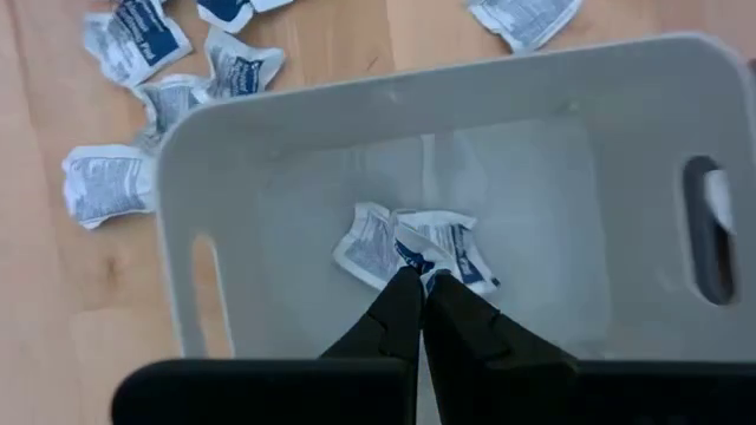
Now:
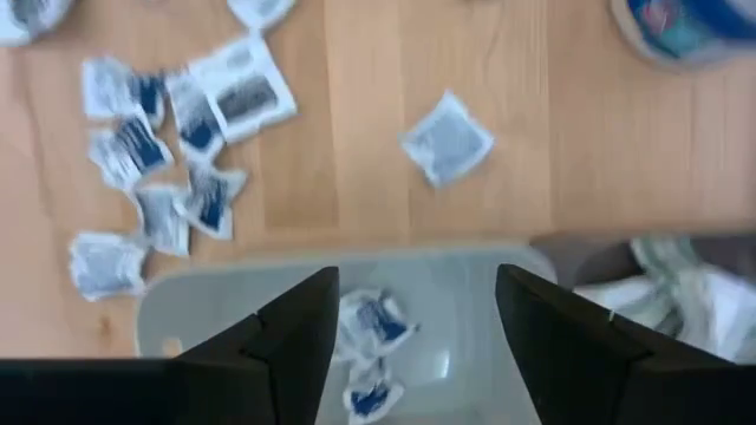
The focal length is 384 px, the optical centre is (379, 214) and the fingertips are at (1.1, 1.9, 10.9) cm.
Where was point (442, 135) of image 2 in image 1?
out of view
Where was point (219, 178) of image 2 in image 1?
[248, 59]
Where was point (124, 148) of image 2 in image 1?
[126, 32]
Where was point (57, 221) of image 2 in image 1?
[45, 137]
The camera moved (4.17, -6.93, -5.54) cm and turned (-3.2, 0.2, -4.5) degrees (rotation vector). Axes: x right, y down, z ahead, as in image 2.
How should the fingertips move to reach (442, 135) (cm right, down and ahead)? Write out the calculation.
Same point in image 1: out of view, so can't triangulate
Depth by eye ≈ 24.4 cm
Right of the camera = (x - centre x) × depth / focal length = (442 - 379) × 24.4 / 384 = 4.0 cm
Down from the camera = (y - centre y) × depth / focal length = (135 - 214) × 24.4 / 384 = -5.0 cm
From the fingertips = (right, down, depth) - fingertips = (4.0, -5.0, 24.4) - (1.1, 1.9, 10.9) = (2.9, -6.9, 13.5) cm
Would the fingertips close on that exact spot? no
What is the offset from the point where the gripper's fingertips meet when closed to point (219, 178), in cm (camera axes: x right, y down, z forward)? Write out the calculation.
Same point in image 1: (248, 59)
Lens distortion: small
With the camera's turn undone = (248, 59) rotated by (3.2, -0.2, 4.5) degrees = (257, 23)
Parallax in y = 23 - 178 = -155 px
Pixels from centre = 23 - 214 = -191 px
Depth = (focal length × move down - pixels from centre × move ahead) / parallax = (384 × (-6.93) - (-191) × (-5.54)) / (-155) = (-2661.12 - 1058.14) / (-155) = -3719.26 / (-155) = 24.0 cm
Right of the camera = (x - centre x) × depth / focal length = (219 - 379) × 24.0 / 384 = -10.0 cm
Down from the camera = (y - centre y) × depth / focal length = (178 - 214) × 24.0 / 384 = -2.2 cm
From the fingertips = (right, down, depth) - fingertips = (-10.0, -2.2, 24.0) - (1.1, 1.9, 10.9) = (-11.1, -4.1, 13.1) cm
Would the fingertips close on that exact spot? no
